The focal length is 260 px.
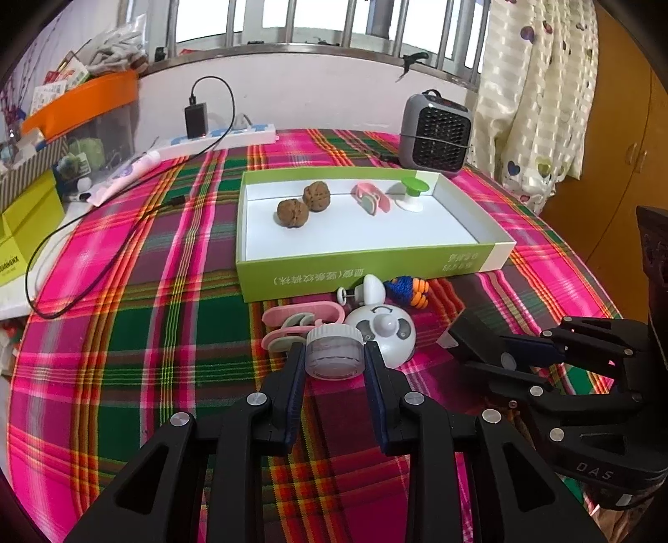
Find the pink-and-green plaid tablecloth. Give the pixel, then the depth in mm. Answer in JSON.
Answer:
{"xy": [146, 334], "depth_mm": 138}

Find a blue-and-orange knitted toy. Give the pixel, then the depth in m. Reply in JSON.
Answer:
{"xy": [407, 290], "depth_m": 0.169}

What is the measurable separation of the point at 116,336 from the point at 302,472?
0.154 metres

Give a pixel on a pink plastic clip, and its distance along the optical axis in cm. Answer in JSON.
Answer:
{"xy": [292, 324], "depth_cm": 14.9}

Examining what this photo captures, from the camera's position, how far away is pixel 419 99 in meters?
0.284

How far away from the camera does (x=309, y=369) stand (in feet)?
0.361

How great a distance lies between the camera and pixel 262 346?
0.136 meters

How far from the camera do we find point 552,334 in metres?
0.113

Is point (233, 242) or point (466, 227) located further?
point (466, 227)

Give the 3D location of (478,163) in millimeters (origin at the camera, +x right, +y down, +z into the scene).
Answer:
(465, -388, 669)

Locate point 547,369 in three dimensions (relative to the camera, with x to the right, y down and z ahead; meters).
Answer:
(0.168, 0.067, 0.143)

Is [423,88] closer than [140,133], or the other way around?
[140,133]

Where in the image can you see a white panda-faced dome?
(382,334)

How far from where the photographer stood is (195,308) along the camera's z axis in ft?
0.521

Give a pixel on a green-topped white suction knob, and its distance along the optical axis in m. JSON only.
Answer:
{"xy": [411, 194], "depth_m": 0.264}

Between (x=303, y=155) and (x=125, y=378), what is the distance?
373 mm

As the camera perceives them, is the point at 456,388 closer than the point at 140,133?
Yes

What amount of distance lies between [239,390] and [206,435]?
6.7 centimetres

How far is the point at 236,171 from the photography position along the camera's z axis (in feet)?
1.026

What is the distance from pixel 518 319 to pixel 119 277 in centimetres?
34.9

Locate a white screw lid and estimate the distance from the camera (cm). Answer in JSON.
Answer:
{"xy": [335, 331], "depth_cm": 11.1}

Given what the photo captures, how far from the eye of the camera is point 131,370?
0.392 feet

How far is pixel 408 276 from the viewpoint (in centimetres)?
17.6
